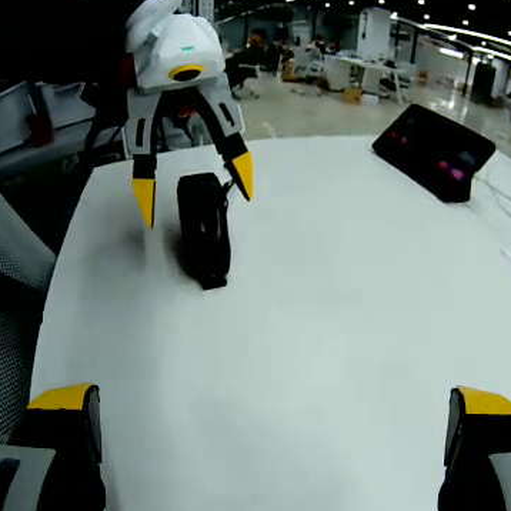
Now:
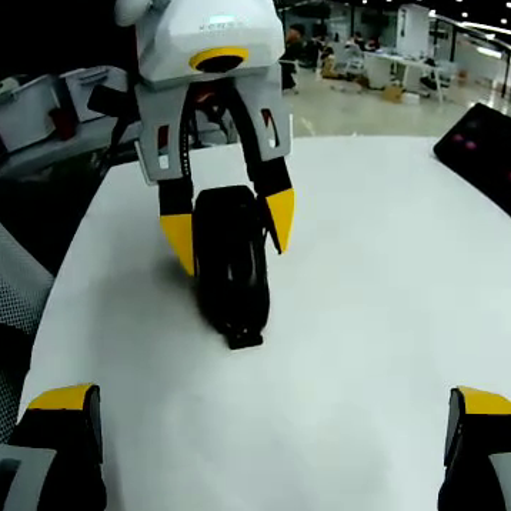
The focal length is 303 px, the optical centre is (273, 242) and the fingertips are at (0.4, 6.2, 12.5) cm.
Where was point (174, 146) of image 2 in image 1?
[147, 133]
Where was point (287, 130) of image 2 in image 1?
[239, 116]
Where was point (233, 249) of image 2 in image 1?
[204, 211]
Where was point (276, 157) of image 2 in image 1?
[234, 133]
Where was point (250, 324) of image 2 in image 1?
[217, 269]
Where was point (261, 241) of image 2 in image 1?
[225, 209]
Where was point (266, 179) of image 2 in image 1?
[229, 147]
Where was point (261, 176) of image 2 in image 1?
[226, 146]
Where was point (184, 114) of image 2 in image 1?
[157, 112]
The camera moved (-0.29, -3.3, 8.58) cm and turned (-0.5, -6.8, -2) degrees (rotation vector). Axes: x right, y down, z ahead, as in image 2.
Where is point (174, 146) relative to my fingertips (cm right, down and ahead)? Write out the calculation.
Same point in image 1: (147, 133)
Lens distortion: too large to triangulate
Depth by eye ≈ 17.2 cm
Right of the camera ≈ -6.0 cm
Down from the camera ≈ -5.9 cm
From the fingertips = (right, down, depth) − fingertips = (-6.0, -5.9, 17.2) − (0.4, 6.2, 12.5) = (-6.4, -12.1, 4.7) cm
Would closing now pinch that exact spot? no
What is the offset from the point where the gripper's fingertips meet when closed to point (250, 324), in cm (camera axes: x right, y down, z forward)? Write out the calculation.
Same point in image 1: (217, 269)
Lens distortion: small
Corrected for the turn = (217, 269) rotated by (0.5, 6.8, 2) degrees = (253, 265)
Disparity in y = 265 − 324 = -59 px
Pixels from centre = 265 − 242 = 23 px
Depth = (focal length × move down − pixels from centre × move ahead) ÷ disparity = (303 × (-3.3) − 23 × 8.58) ÷ (-59) = (-999.9 − 197.34) ÷ (-59) = -1197.24 ÷ (-59) = 20.3 cm
Right of the camera ≈ -1.6 cm
Down from the camera ≈ 5.7 cm
From the fingertips = (right, down, depth) − fingertips = (-1.6, 5.7, 20.3) − (0.4, 6.2, 12.5) = (-2.0, -0.5, 7.8) cm
Would closing now pinch that exact spot? no
